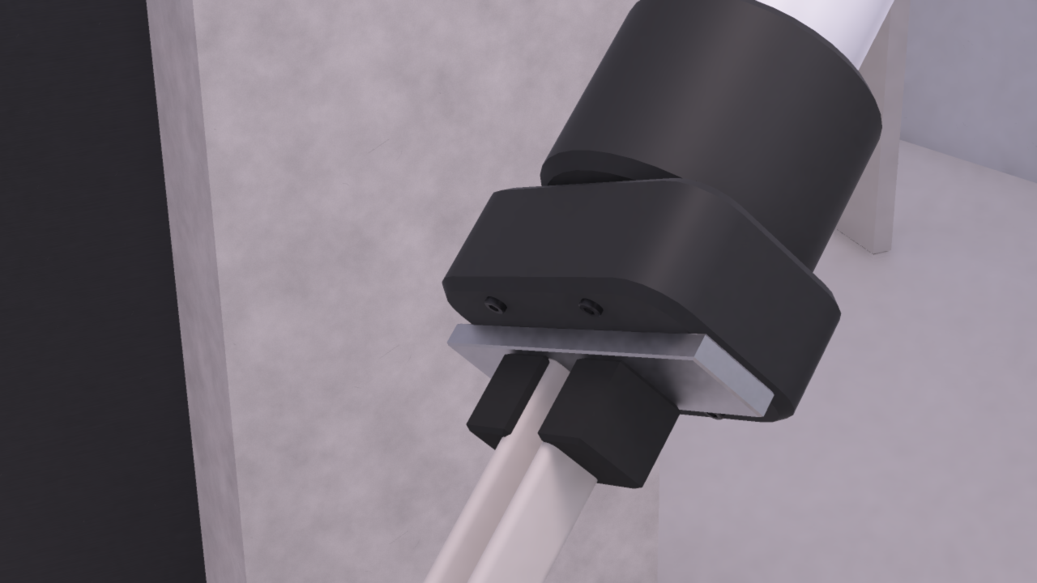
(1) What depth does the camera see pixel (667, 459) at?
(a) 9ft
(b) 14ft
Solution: a
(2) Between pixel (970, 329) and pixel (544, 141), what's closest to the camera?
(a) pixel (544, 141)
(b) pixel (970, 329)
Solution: a
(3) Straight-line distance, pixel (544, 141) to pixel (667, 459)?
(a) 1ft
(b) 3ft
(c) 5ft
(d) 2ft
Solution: b
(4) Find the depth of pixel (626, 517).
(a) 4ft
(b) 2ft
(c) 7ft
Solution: c
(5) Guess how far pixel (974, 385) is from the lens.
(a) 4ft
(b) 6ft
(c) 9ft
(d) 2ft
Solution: c
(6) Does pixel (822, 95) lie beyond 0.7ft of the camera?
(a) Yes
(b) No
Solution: a
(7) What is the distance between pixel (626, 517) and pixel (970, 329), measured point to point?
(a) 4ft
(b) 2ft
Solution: a
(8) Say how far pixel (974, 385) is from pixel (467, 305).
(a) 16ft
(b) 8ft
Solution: b
